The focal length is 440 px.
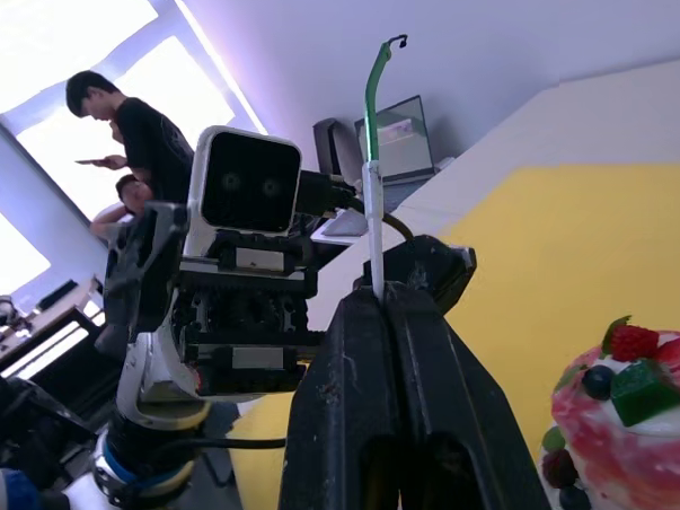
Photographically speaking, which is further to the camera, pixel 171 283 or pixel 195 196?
pixel 195 196

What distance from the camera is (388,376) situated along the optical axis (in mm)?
67

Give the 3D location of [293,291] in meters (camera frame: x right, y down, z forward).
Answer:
(-0.019, 0.015, 0.183)

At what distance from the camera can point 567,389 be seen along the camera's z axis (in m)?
0.211

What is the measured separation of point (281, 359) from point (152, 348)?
139 mm

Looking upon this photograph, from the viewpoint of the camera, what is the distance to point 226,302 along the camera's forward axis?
0.174 meters

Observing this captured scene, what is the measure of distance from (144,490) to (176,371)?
13.7 centimetres

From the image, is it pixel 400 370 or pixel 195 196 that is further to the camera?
pixel 195 196

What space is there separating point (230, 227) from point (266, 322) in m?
0.051

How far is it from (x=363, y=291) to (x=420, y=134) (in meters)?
1.162

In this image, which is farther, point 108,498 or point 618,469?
point 108,498

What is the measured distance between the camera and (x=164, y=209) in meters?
0.156

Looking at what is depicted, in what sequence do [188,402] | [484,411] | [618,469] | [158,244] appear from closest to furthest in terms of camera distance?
1. [484,411]
2. [158,244]
3. [618,469]
4. [188,402]

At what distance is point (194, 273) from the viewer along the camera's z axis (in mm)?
170

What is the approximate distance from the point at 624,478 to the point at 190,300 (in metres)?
0.192

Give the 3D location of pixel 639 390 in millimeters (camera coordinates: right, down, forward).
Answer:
(120, 54, 174)

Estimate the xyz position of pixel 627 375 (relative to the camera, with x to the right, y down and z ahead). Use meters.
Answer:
(0.121, 0.050, 0.182)

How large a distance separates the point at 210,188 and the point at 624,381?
195mm

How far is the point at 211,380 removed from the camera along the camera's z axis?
155mm

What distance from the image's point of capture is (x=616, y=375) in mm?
187

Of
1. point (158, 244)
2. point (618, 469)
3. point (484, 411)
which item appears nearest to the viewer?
point (484, 411)

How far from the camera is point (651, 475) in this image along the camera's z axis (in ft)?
0.564

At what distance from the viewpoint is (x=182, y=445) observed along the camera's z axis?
0.997 ft
